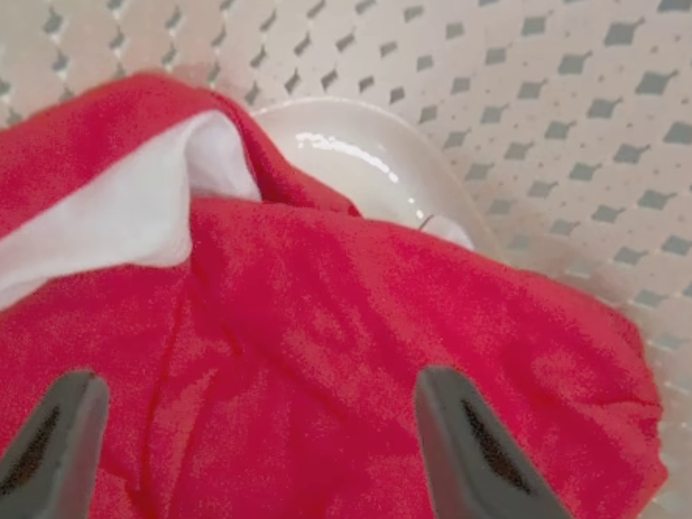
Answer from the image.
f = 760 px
Which is the more faraway one, the point at <480, 295> or the point at <75, 443>?
Options: the point at <480, 295> | the point at <75, 443>
the point at <480, 295>
Estimate the camera's range to the point at <440, 112>.
Options: 0.563 m | 0.930 m | 0.206 m | 0.341 m
0.206 m
Any idea how far the point at <290, 158> is from the point at <304, 242>?
Options: 0.038 m | 0.027 m
0.038 m
What's nearer the camera in this picture, the point at <290, 158> or the point at <658, 170>?
Options: the point at <290, 158> | the point at <658, 170>
the point at <658, 170>
For this image, determine the depth of the point at <304, 242>.
Options: 0.189 m | 1.692 m | 0.393 m | 0.815 m
0.189 m
What's the camera depth reading for the point at <167, 215>?
Options: 0.332 m | 0.186 m
0.186 m
Distance between the point at <480, 295> and the point at <440, 112> please
Options: 0.019 m | 0.031 m | 0.050 m | 0.012 m
0.050 m
